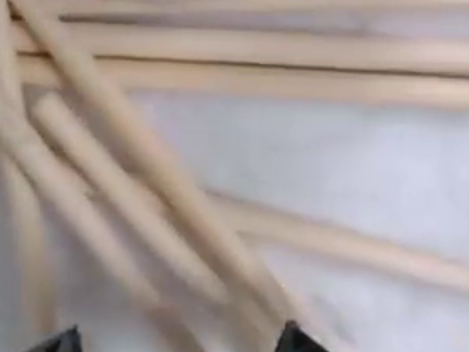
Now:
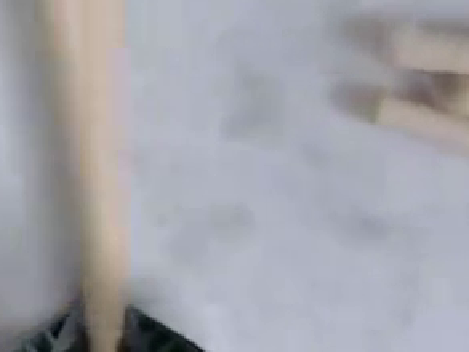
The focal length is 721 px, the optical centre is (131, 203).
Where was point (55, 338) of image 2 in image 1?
on the gripper
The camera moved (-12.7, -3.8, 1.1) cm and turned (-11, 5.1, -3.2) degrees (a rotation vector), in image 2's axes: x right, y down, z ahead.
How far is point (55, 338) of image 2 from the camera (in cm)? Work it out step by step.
Match in image 1: it moves with the camera, so can't triangulate
Depth by eye ≈ 11.8 cm
